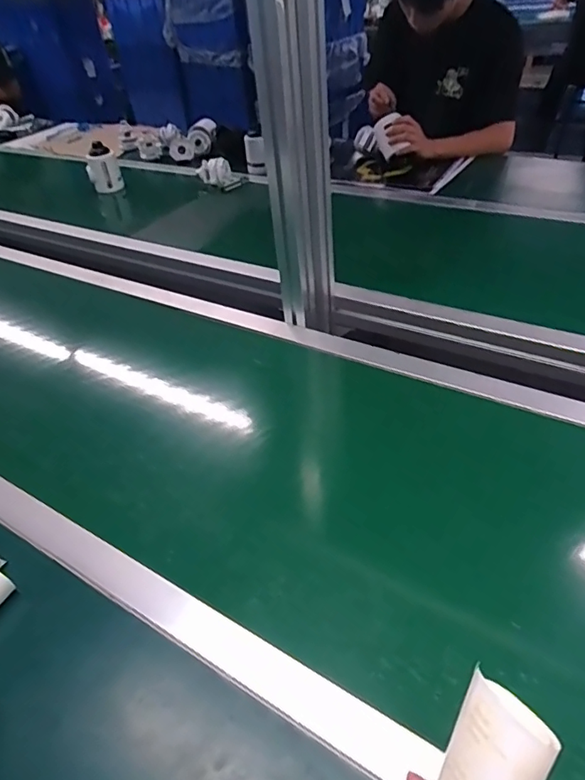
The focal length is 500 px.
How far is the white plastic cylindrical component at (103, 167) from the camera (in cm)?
143.6
